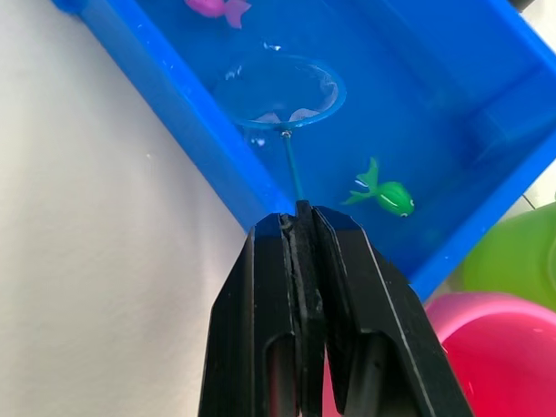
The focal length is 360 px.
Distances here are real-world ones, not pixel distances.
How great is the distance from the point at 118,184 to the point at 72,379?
10.0 cm

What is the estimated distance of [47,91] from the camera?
0.655ft

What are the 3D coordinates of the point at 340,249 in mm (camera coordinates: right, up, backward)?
(12, -8, -69)

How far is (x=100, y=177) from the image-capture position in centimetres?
19.4

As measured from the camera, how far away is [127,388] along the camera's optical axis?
170 millimetres

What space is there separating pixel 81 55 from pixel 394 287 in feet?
0.75

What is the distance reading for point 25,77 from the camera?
0.651 ft

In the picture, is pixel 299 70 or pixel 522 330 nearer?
pixel 522 330

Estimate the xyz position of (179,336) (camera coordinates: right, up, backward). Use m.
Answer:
(-0.051, -0.066, -0.182)

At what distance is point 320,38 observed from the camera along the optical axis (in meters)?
0.24

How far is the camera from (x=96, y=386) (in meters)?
0.17

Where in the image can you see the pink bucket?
(515,357)

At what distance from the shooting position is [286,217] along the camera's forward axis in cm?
8.8

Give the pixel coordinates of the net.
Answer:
(284,91)

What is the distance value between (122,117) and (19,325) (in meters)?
0.12

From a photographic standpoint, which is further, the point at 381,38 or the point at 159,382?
the point at 381,38

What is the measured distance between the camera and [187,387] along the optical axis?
0.18 meters

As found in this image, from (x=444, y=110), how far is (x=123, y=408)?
270 millimetres
